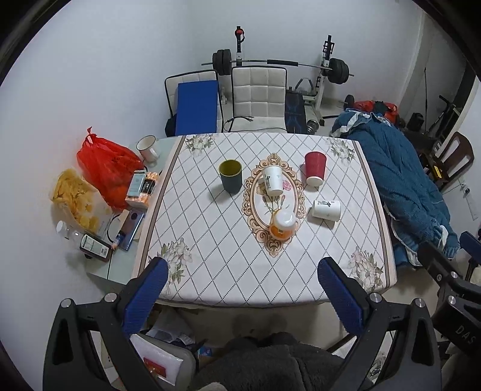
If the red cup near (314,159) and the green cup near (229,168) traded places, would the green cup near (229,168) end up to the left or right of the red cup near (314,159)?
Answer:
right
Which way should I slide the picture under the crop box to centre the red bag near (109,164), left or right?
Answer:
right
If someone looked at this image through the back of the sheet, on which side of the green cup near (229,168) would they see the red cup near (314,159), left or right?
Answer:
left
